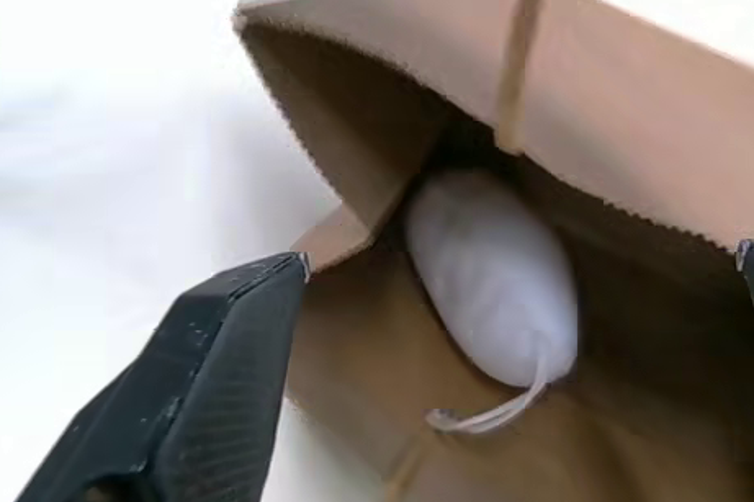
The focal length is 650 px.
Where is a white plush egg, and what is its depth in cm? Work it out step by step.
Location: (489, 275)
Opposite edges: (433, 305), (574, 288)
Apparent size = √((574 - 433)² + (305 - 288)²) = 142 px
True size ≈ 4.5 cm
Distance from the camera = focal length × true size / apparent size = 650 × 4.5 / 142 = 20.6 cm
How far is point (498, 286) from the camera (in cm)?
19.3
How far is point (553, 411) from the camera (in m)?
0.204
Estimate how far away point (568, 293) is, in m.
0.200
